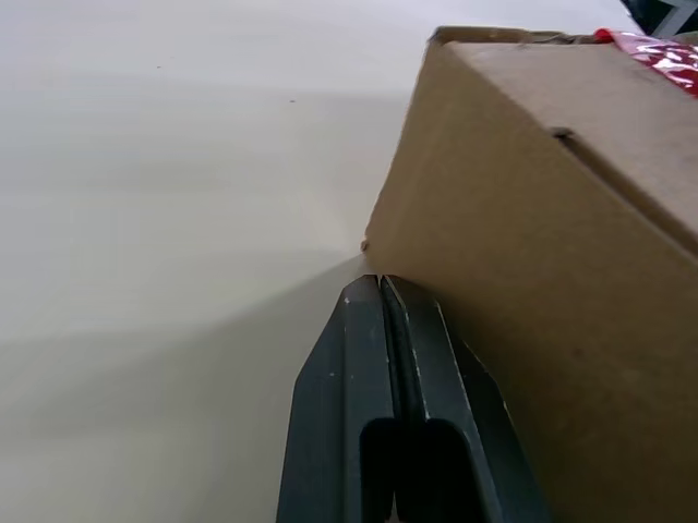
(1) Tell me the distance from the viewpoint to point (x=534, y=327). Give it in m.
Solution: 0.067 meters
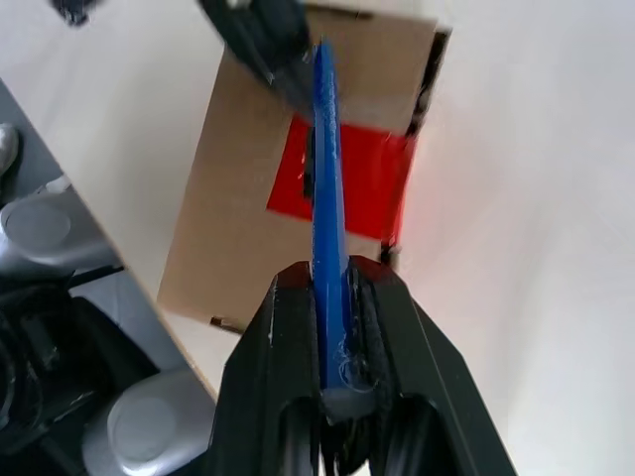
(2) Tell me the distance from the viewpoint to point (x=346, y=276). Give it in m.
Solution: 0.078 meters
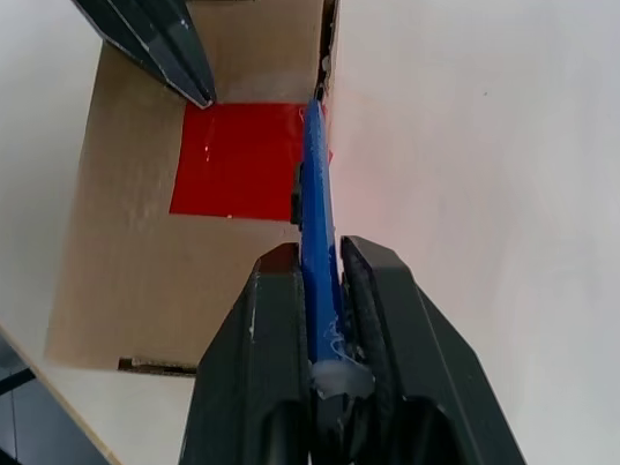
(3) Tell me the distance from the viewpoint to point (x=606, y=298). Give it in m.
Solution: 0.200 meters
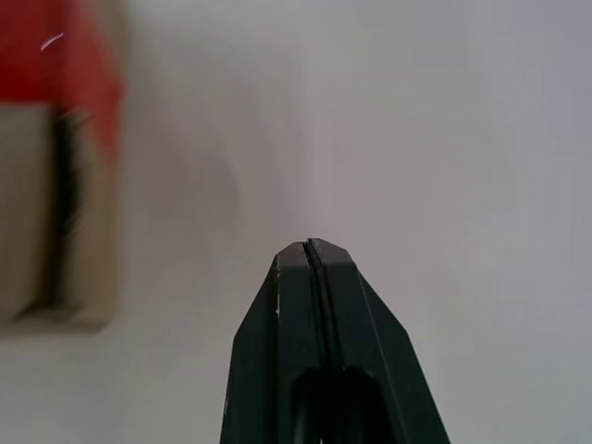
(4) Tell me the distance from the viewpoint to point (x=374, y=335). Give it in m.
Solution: 0.061 meters
